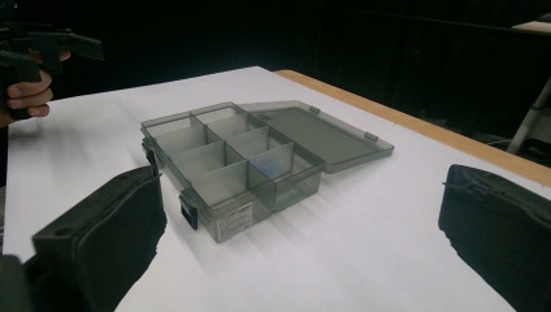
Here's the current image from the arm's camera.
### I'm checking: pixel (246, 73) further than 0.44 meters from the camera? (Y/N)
Y

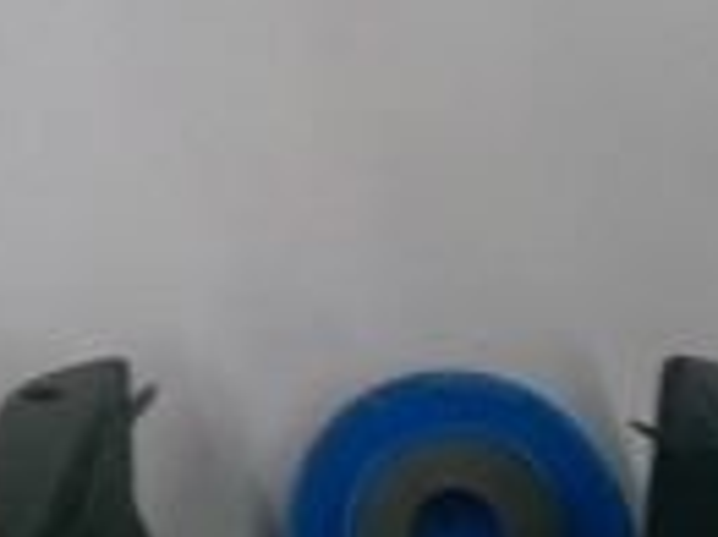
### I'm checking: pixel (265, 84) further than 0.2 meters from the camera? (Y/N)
N

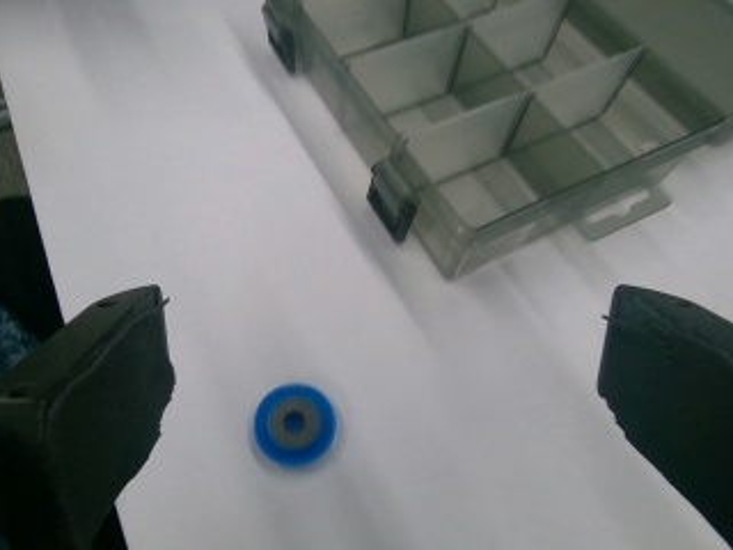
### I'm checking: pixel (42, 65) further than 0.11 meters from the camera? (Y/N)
Y

